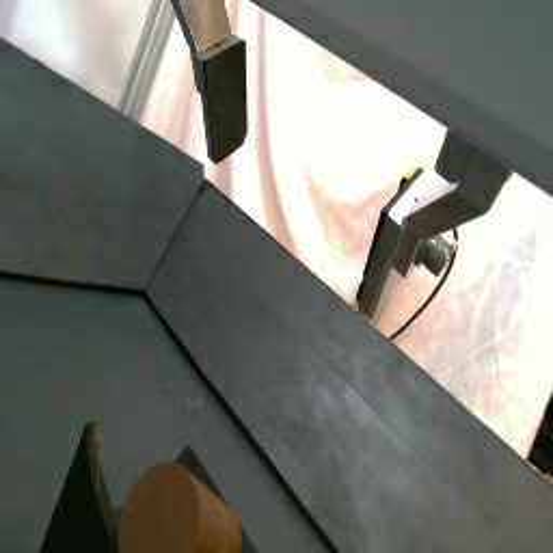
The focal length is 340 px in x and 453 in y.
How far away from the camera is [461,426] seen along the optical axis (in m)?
0.392

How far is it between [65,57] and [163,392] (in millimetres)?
774

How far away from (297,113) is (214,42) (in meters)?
0.620

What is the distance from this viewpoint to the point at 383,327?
1.858 ft

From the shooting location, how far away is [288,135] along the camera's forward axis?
709mm

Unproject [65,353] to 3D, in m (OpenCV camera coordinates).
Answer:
(-0.204, 0.056, 0.335)

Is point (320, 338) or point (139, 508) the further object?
point (320, 338)

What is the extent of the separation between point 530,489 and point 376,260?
14.89 inches

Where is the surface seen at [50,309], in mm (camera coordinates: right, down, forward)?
(-243, 26, 371)

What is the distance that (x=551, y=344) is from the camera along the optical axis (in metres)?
0.402

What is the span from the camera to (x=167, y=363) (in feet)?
1.391

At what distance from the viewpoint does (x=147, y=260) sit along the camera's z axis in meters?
0.524

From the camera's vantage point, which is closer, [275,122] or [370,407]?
[370,407]

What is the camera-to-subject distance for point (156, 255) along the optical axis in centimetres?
53.9

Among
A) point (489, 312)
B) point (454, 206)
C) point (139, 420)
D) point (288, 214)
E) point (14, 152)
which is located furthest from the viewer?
point (288, 214)

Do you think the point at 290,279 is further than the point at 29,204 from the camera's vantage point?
Yes

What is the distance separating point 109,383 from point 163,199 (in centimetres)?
28.7

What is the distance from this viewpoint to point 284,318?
478 millimetres

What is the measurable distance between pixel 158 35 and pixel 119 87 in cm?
15.1

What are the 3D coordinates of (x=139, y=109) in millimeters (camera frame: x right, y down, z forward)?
(-366, -357, 942)

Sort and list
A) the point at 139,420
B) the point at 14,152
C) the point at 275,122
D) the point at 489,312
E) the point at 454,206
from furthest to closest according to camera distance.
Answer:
the point at 275,122 > the point at 489,312 > the point at 14,152 > the point at 139,420 > the point at 454,206

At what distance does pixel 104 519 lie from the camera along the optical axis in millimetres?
170

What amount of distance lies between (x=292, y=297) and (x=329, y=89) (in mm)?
374
